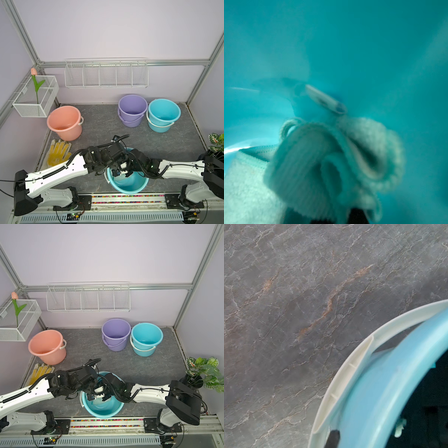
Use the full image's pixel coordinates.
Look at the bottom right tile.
Operator: So how far away from us is the surface at (x=287, y=264) in this picture?
Robot: About 301 millimetres.
Operator: So how far away from us is the surface at (x=261, y=228) in this picture?
Robot: About 314 millimetres.
Operator: Could you tell me how far apart the surface at (x=297, y=321) and the surface at (x=229, y=313) really are?
Robot: About 118 millimetres.
Operator: What distance separates the surface at (x=412, y=294) from the camera?
Robot: About 277 millimetres.
